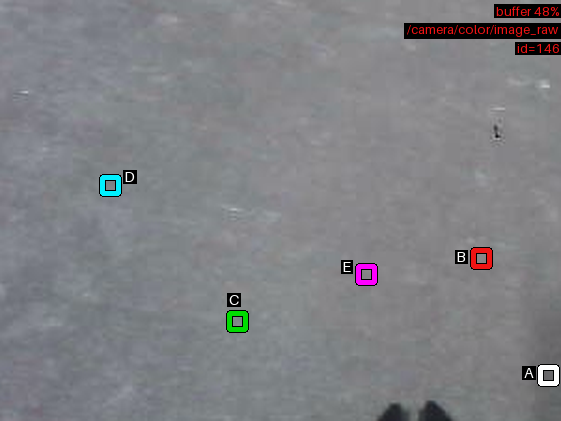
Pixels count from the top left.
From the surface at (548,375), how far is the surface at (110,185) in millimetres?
The actual distance between the surface at (548,375) and the surface at (110,185) is close to 209mm.
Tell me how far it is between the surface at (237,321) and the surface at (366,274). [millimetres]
The surface at (366,274) lies at a distance from the surface at (237,321) of about 61mm.
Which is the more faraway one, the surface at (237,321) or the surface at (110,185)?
Of the surface at (237,321) and the surface at (110,185), the camera is farther from the surface at (110,185).
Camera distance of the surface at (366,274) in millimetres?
Along the camera's viewing axis, the surface at (366,274) is 356mm out.
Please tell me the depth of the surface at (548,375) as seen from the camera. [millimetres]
The estimated depth of the surface at (548,375) from the camera is 311mm.
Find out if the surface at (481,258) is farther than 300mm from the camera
yes
